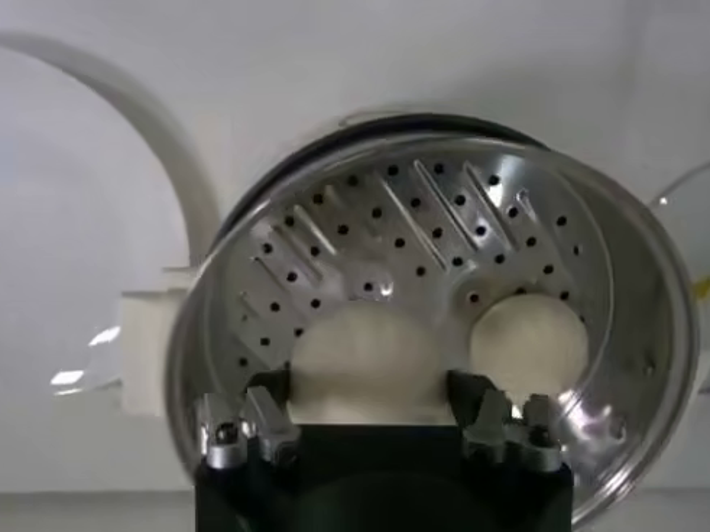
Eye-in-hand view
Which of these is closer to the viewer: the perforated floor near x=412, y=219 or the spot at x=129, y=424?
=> the perforated floor near x=412, y=219
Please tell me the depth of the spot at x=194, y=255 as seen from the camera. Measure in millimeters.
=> 431 mm
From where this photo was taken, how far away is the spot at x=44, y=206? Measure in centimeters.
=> 40.9 cm
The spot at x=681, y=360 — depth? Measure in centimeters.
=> 27.1 cm
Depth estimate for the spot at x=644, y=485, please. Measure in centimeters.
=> 62.9 cm
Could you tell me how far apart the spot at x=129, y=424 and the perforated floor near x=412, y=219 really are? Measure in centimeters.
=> 40.7 cm
